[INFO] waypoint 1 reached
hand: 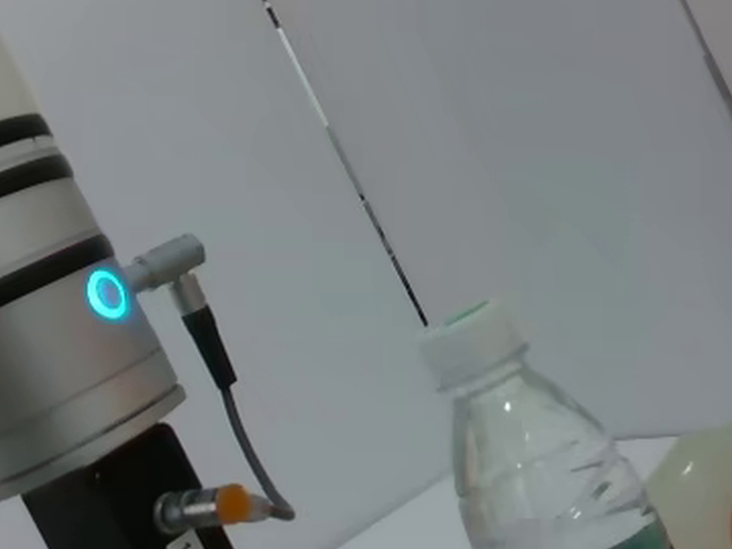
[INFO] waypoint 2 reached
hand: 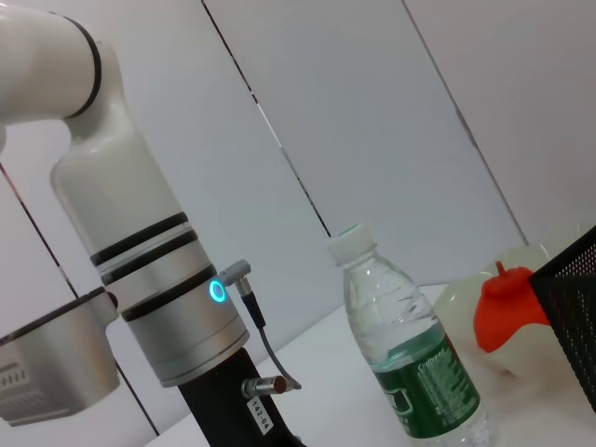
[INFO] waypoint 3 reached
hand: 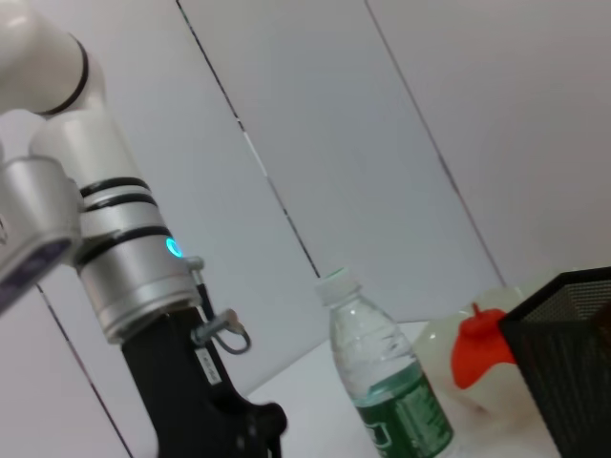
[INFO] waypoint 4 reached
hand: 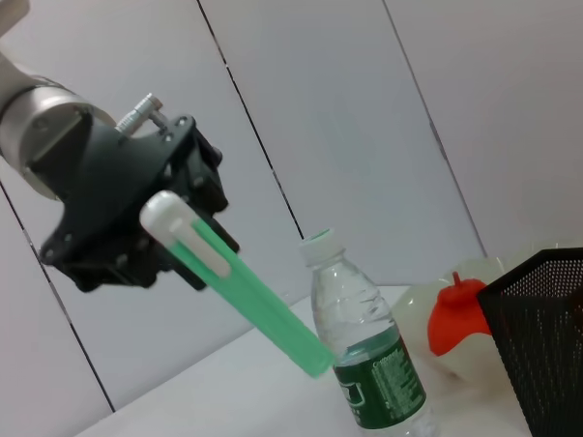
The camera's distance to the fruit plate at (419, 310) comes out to 60.4cm.
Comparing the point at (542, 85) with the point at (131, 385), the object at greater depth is the point at (131, 385).
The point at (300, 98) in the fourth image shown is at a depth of 87.7cm.
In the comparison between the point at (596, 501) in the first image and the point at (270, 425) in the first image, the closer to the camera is the point at (596, 501) in the first image.
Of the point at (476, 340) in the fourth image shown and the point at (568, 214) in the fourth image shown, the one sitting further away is the point at (568, 214) in the fourth image shown.
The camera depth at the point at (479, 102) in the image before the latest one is 60.0cm.
